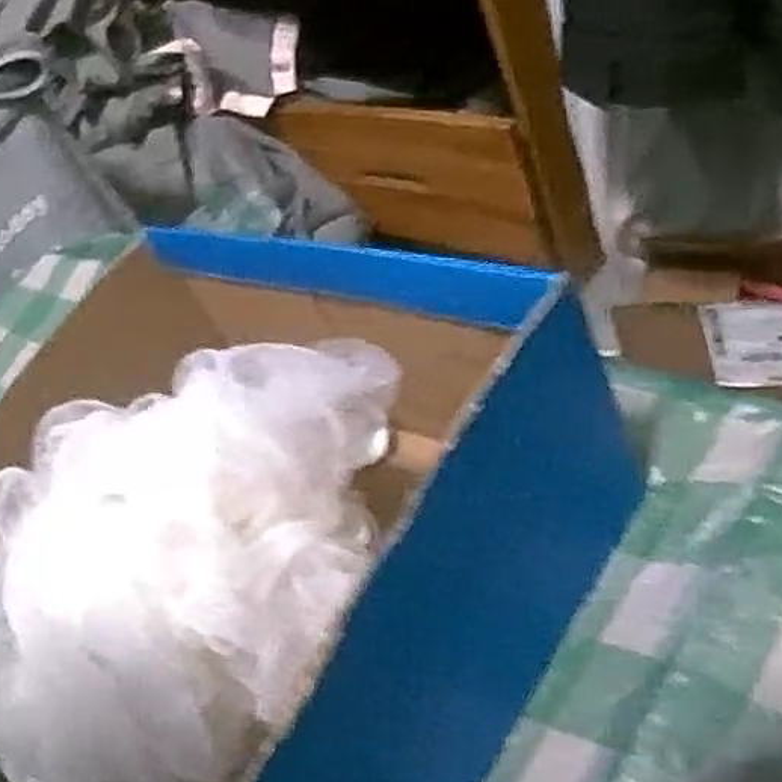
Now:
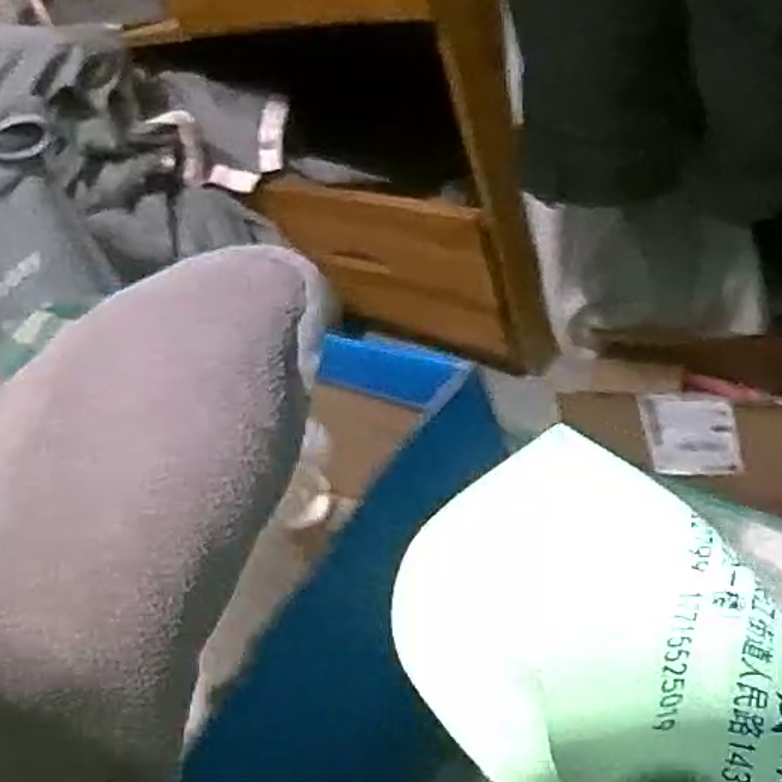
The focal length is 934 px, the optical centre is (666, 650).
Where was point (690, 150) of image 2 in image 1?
[752, 45]
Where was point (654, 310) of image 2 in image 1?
[707, 215]
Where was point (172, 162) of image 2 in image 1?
[180, 92]
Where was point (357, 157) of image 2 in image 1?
[375, 73]
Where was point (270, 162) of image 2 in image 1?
[284, 84]
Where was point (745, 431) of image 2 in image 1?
out of view
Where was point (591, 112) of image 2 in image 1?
[643, 7]
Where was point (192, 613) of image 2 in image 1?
moved
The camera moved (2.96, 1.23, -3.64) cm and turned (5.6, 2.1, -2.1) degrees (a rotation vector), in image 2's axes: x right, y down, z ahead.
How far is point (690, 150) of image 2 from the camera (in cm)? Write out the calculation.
In image 1: (752, 45)
Lens distortion: too large to triangulate
Estimated depth ≈ 54.2 cm
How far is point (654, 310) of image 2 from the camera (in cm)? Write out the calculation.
In image 1: (707, 215)
Lens distortion: too large to triangulate
Estimated depth ≈ 80.5 cm
